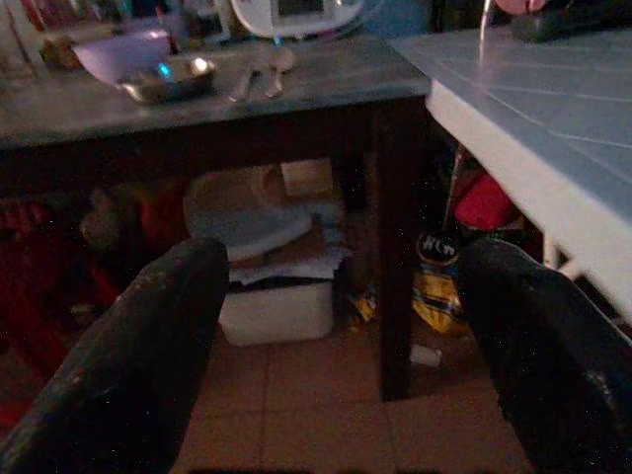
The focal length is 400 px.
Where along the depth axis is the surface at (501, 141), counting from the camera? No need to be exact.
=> Around 31 cm
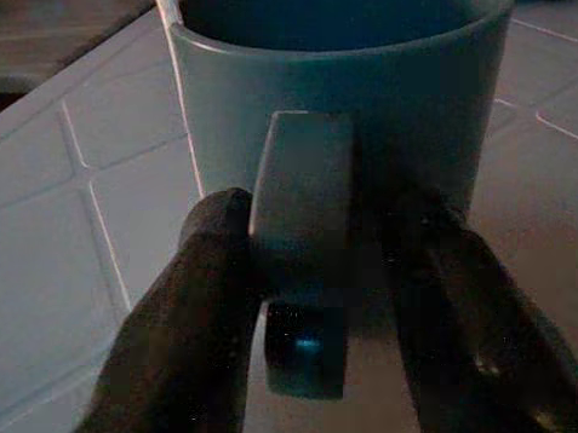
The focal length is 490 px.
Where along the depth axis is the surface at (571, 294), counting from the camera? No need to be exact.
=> Around 17 cm
